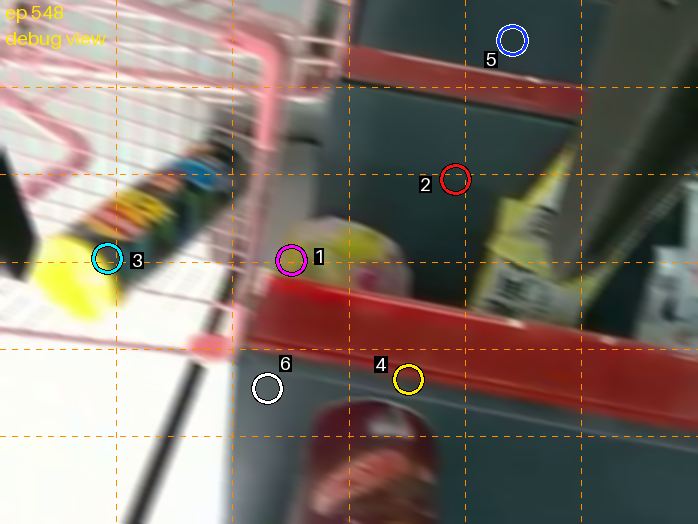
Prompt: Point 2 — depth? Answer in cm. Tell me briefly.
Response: Estimated at 71.9 cm.

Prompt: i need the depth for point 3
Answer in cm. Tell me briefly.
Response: Maybe 45.7 cm.

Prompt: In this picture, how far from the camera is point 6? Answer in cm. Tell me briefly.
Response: Looks like 33.0 cm.

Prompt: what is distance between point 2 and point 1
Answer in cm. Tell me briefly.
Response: Estimated: 19.6 cm.

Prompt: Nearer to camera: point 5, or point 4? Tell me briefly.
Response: Closer: point 4

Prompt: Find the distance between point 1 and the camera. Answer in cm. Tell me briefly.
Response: Somewhere near 71.9 cm.

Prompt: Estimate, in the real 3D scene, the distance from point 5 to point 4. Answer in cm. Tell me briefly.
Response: Around 82.5 cm, point to point.

